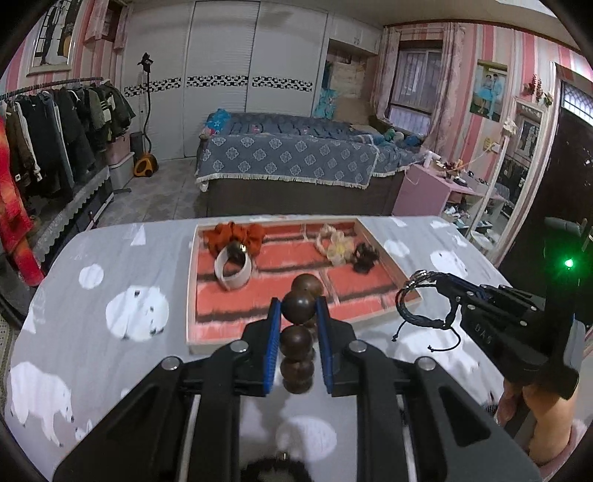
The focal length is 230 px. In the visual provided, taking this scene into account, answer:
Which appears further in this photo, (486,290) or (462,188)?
(462,188)

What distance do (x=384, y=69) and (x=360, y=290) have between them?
11.981 feet

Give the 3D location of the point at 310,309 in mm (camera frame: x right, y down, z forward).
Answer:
(7, 34, 113)

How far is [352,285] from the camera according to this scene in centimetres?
36.3

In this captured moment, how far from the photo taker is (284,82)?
273.8 cm

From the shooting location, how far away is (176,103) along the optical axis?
2.451m

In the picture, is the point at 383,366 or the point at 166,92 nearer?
the point at 383,366

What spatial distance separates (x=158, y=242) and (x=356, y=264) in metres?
0.368

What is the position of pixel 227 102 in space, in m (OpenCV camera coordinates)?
(-0.995, -2.012, 2.707)

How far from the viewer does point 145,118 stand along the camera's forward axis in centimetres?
237.3

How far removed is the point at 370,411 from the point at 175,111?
358.3 cm

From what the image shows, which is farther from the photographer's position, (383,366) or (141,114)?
(141,114)

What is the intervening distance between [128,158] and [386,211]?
3.045 metres

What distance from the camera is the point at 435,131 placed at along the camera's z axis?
1986mm

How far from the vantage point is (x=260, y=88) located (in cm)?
270.7

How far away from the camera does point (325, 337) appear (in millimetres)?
84

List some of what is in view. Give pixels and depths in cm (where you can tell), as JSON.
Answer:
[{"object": "wooden bead bracelet", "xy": [298, 306]}, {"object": "orange scrunchie", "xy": [237, 235], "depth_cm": 36.0}, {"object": "cream flower tie", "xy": [335, 243]}, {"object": "tray", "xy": [381, 255], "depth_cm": 40.7}, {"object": "table", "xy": [111, 267], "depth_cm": 30.3}]

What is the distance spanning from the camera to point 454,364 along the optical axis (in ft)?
0.792
